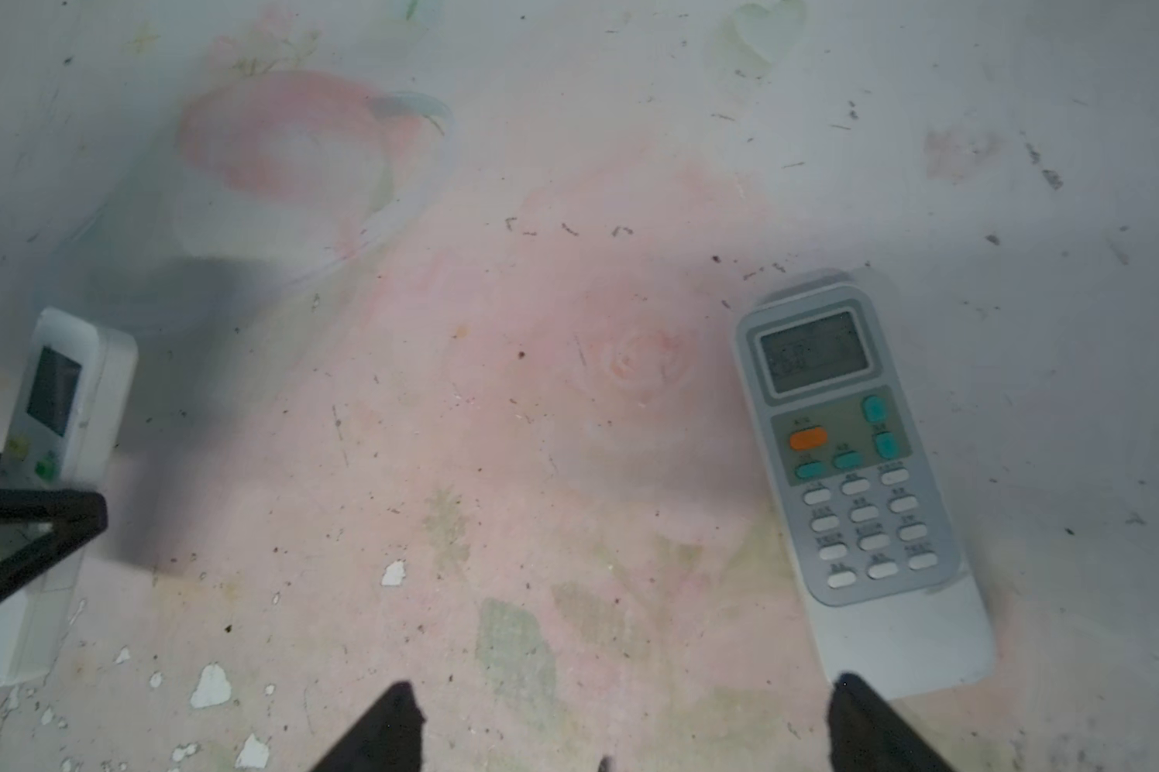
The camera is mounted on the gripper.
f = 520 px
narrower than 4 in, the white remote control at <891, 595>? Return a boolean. True
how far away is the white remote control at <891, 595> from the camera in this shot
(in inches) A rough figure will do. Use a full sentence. Looking through the camera, the white remote control at <891, 595> is about 7 in away.
